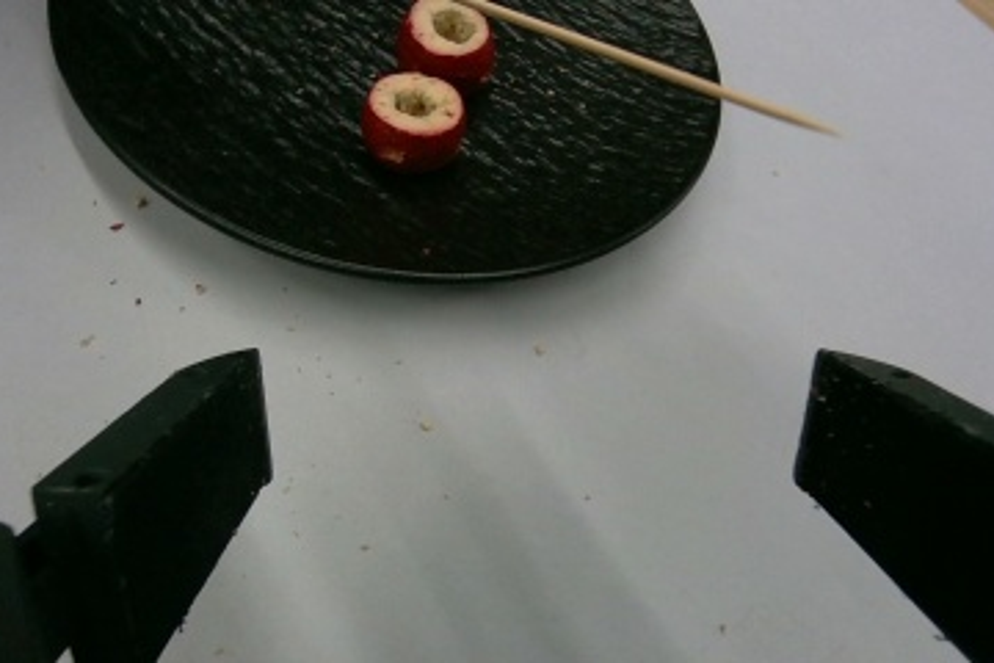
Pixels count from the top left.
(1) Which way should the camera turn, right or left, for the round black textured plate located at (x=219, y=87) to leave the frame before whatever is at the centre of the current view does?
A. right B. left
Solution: A
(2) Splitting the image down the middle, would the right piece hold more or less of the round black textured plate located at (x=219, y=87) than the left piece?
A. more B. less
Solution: B
